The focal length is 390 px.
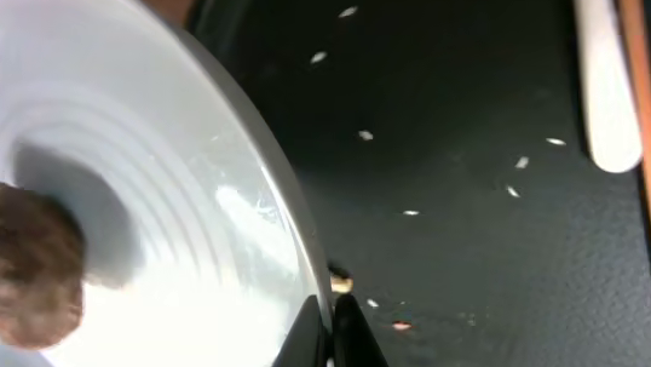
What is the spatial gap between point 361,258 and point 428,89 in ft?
0.36

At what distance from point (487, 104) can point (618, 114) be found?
64 millimetres

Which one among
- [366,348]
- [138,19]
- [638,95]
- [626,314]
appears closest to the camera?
[366,348]

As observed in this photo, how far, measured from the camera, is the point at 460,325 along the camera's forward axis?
0.24 m

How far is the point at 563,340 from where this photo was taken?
9.06 inches

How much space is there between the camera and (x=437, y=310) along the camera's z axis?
24.3 cm

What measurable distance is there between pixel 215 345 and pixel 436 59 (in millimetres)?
173

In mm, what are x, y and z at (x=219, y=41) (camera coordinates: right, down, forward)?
(-62, -83, 230)

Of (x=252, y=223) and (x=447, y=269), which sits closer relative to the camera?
(x=252, y=223)

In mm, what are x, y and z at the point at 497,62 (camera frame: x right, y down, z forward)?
(91, -64, 203)

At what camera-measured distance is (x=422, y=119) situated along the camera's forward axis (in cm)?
21.8

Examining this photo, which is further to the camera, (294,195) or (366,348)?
(294,195)

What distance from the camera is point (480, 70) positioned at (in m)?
0.20

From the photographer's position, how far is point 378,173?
0.23 m

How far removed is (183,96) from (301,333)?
0.06m

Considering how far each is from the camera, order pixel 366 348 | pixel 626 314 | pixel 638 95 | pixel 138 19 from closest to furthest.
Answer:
pixel 366 348
pixel 138 19
pixel 638 95
pixel 626 314

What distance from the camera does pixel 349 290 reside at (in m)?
0.25

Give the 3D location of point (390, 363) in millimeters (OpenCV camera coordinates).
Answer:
(43, 119, 258)

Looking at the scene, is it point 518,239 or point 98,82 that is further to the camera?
point 518,239

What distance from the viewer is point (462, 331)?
0.24 m

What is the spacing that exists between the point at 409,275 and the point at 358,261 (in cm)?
3.2

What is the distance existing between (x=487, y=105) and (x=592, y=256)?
104 mm

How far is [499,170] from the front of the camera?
21.5 cm
